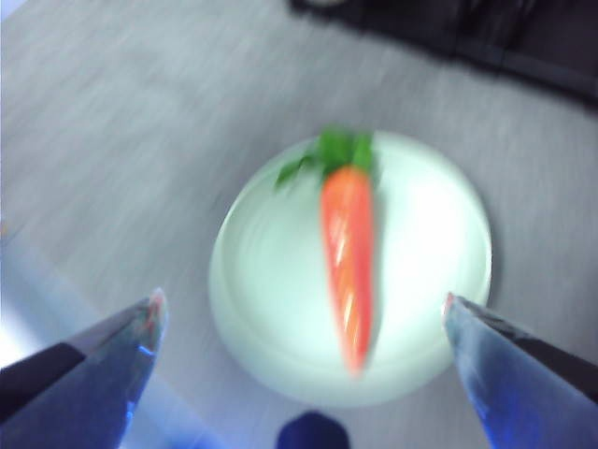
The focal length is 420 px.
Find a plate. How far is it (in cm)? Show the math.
Location: (268, 282)
Opposite edges: (209, 290), (491, 252)
Apparent span = √((491 - 209)² + (290 - 252)²) = 285 px
True span ≈ 21.1 cm
Depth = focal length × true span / apparent span = 420 × 21.1 / 285 = 31.1 cm
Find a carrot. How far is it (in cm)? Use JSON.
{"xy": [341, 153], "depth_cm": 33.3}
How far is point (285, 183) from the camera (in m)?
0.358
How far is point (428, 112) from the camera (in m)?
0.362
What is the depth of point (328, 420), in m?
0.281
